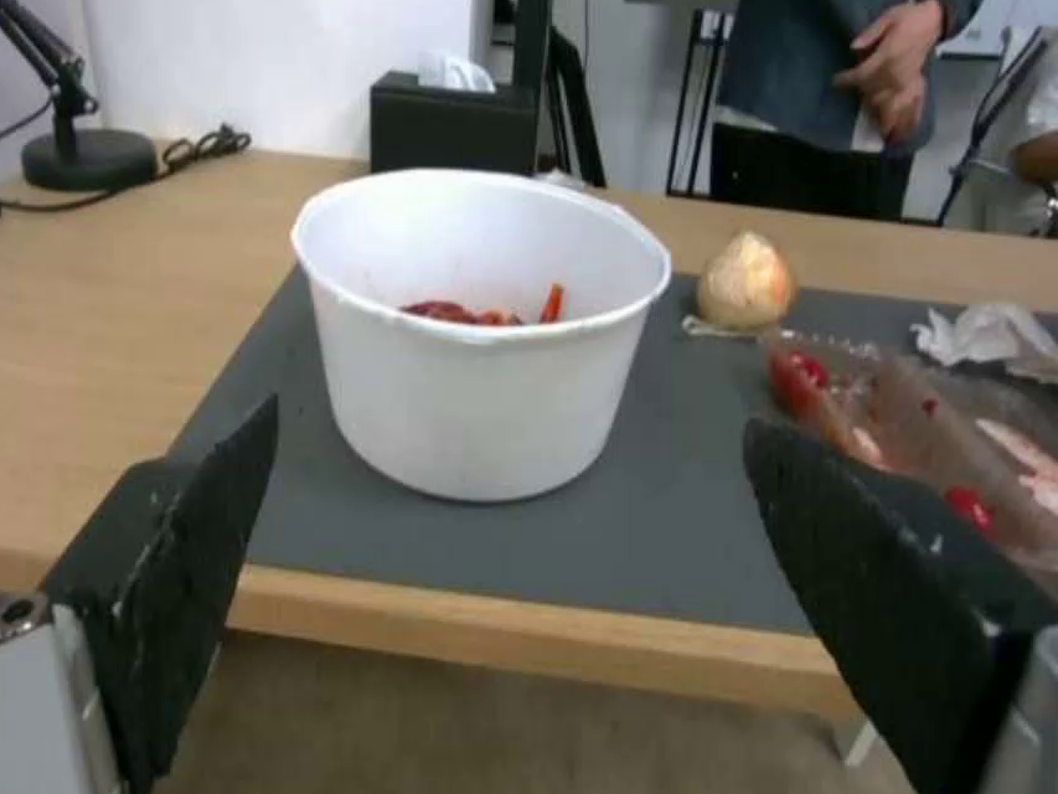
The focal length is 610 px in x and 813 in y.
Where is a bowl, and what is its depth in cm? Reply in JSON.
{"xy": [481, 333], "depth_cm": 27.6}
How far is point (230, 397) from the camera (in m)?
0.40
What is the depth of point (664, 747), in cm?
115.8
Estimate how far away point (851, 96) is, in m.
1.03
